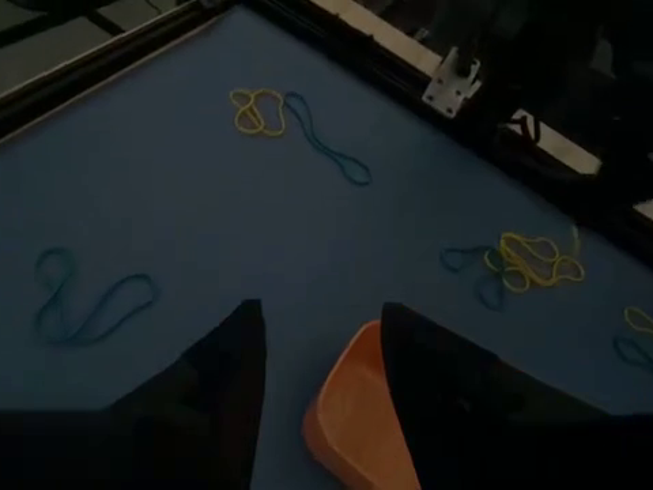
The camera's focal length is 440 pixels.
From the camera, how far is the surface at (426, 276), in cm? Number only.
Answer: 44.7
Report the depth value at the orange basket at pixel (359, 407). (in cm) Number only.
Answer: 33.7
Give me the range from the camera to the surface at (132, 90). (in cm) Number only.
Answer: 43.3
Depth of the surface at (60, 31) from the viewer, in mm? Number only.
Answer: 1551
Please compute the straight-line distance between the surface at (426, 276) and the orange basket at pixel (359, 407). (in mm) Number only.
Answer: 161
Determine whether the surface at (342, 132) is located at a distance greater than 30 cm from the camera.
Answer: yes
